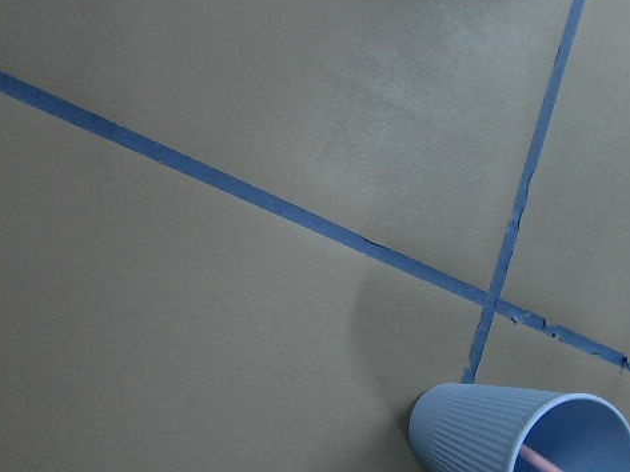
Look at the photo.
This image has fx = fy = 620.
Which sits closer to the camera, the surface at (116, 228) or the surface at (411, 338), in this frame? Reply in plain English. In this photo, of the surface at (116, 228) and the surface at (411, 338), the one closer to the camera is the surface at (116, 228).
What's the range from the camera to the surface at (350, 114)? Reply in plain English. The scene depth at the surface at (350, 114) is 38.1 cm.
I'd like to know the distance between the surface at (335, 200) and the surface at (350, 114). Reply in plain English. The surface at (335, 200) and the surface at (350, 114) are 5.5 cm apart.
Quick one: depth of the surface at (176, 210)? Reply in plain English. In camera coordinates, the surface at (176, 210) has a depth of 33.7 cm.
